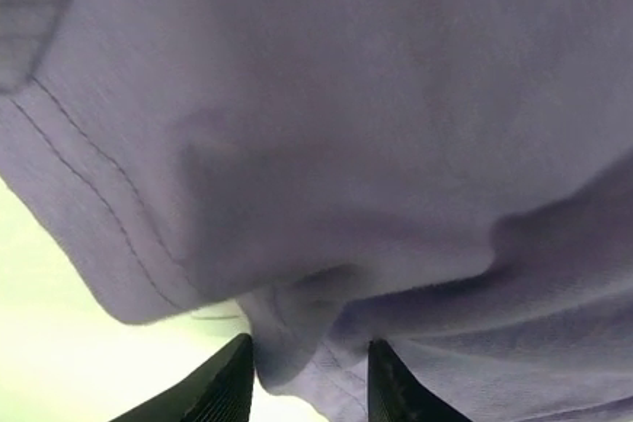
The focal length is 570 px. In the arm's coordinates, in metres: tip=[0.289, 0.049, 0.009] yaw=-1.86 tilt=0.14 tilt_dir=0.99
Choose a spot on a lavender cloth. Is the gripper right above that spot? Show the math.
Lavender cloth: pixel (496, 149)
Where the gripper would land: (307, 342)
Error right in the picture ≈ 0.035 m
Error up in the picture ≈ 0.065 m
Picture right, in the arm's axes = (cos(yaw), sin(yaw)) = (cos(-1.86), sin(-1.86)) = (-0.285, -0.958)
Picture up, in the arm's axes = (-sin(yaw), cos(yaw)) = (0.958, -0.285)
Move = error right × picture right + error up × picture up = 0.035 × (-0.285, -0.958) + 0.065 × (0.958, -0.285) = (0.052, -0.052) m
Target = tip + move = (0.289, 0.049) + (0.052, -0.052) = (0.341, -0.003) m
Distance to move = √(0.052² + (-0.052)²) = 0.074 m
Lined up (within 0.02 m)? 0.074 ≥ 0.02, so no
